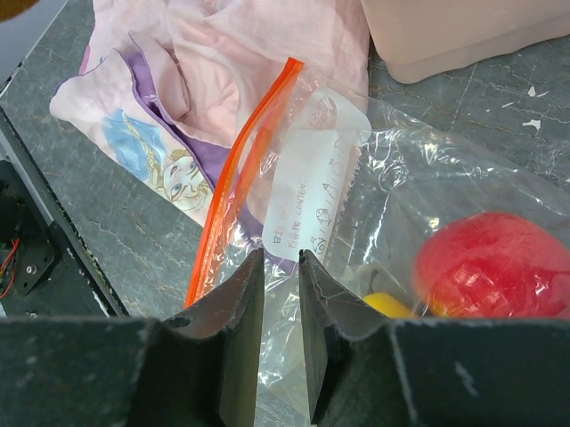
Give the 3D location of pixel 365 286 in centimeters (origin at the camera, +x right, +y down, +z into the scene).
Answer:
(6.1, 5.5, 26.3)

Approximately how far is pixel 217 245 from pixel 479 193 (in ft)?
0.618

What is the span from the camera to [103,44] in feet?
1.418

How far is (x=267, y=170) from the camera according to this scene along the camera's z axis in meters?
0.243

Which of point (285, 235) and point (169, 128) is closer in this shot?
point (285, 235)

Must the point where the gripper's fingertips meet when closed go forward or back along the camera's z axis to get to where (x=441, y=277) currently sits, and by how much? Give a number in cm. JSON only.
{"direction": "forward", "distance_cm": 3.4}

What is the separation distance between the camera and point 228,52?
30.2 centimetres

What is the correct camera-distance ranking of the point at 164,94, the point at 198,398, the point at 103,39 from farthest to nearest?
the point at 103,39 → the point at 164,94 → the point at 198,398

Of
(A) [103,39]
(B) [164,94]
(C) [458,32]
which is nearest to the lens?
(C) [458,32]

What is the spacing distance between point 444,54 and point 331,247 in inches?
6.36

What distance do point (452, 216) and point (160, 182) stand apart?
27.0 centimetres

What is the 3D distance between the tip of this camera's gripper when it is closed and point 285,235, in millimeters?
75

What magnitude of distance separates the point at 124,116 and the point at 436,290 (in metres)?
0.326

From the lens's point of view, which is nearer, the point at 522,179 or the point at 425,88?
the point at 522,179

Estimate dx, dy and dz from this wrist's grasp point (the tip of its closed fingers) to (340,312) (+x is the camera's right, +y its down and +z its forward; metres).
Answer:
(0.015, 0.006, -0.068)

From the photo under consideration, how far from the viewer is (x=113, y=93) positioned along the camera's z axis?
364mm

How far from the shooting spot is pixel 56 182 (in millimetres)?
430

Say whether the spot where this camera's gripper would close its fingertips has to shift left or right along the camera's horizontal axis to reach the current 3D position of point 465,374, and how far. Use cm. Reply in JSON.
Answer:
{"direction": "right", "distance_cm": 1.8}

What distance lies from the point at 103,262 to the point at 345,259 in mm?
261

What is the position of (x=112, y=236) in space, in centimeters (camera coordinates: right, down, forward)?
(-18.6, 2.3, 37.4)

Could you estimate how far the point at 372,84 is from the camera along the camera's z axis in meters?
0.296

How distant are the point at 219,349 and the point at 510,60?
0.307 meters

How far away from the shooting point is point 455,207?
9.89 inches

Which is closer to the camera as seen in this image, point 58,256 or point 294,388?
point 294,388

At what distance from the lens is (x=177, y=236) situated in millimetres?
341

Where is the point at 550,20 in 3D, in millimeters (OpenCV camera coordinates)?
(169, -123, 220)

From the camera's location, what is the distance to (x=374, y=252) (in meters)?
0.266
